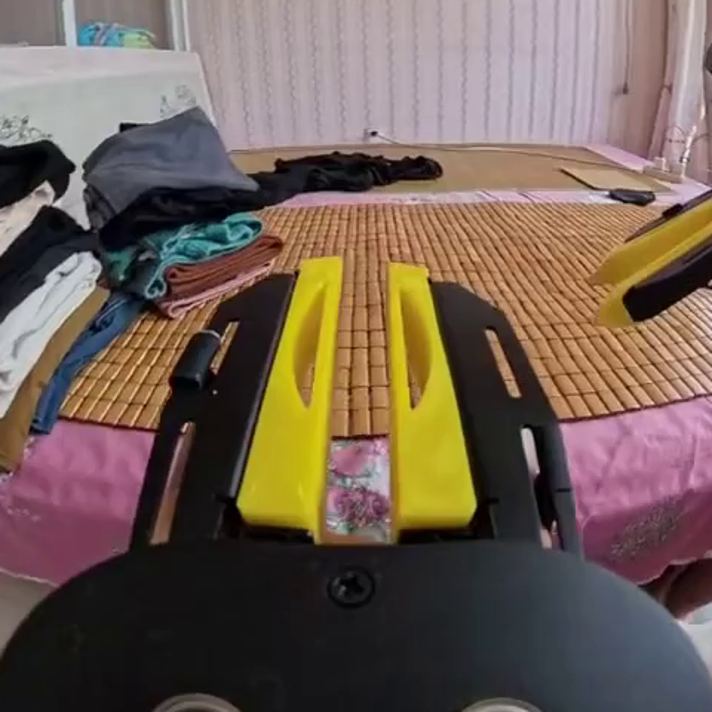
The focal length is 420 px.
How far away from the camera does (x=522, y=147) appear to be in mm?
2045

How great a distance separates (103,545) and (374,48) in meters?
2.410

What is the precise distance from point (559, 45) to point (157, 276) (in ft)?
8.201

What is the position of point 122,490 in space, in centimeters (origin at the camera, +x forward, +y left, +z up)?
(46.7, 28.4, -17.7)

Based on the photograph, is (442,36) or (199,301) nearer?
(199,301)

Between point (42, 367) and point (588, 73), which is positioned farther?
point (588, 73)

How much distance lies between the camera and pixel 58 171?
0.485 meters

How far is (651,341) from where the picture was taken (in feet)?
2.003

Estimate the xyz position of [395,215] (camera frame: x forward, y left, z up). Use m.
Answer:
(1.162, -0.115, 0.404)

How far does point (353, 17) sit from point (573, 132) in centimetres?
151.4

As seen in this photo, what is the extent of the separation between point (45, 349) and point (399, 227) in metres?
0.875

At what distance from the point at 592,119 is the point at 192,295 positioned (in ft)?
8.428

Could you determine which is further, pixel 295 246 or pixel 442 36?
pixel 442 36

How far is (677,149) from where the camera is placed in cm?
178.3

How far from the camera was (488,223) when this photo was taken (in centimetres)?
108.5

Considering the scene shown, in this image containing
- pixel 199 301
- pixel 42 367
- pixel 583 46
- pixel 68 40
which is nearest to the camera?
pixel 42 367

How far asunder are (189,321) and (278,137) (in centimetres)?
189.8

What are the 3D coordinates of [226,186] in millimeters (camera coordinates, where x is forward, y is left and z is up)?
(728, 253, 315)

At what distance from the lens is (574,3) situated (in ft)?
5.276

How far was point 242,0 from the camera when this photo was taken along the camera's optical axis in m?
1.682

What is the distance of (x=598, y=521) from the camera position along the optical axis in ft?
1.446

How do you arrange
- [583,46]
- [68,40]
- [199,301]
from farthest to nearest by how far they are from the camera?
[583,46] > [68,40] > [199,301]

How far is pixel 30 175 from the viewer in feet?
1.453
